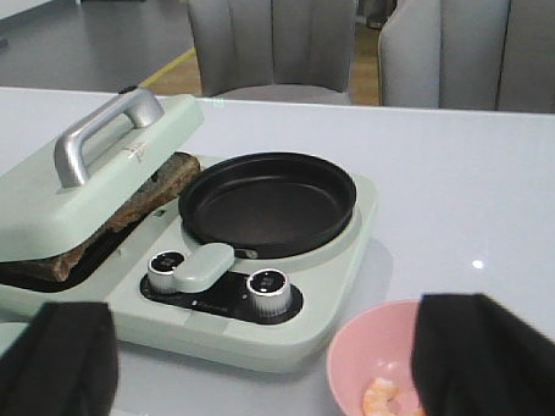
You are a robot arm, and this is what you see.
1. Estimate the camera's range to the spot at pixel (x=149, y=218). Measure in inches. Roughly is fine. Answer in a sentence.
Looking through the camera, the spot at pixel (x=149, y=218) is about 22 inches away.
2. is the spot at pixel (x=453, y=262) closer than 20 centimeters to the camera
No.
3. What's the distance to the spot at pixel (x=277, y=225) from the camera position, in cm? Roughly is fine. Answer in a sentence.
The spot at pixel (x=277, y=225) has a depth from the camera of 54 centimeters.
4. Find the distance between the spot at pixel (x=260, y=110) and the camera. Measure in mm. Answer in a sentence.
The spot at pixel (x=260, y=110) has a depth from the camera of 929 millimeters.
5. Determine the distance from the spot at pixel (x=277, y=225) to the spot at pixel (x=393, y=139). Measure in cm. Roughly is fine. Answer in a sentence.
distance from the spot at pixel (x=277, y=225) to the spot at pixel (x=393, y=139) is roughly 33 centimeters
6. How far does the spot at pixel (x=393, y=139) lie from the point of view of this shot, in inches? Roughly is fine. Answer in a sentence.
The spot at pixel (x=393, y=139) is at a depth of 32 inches.
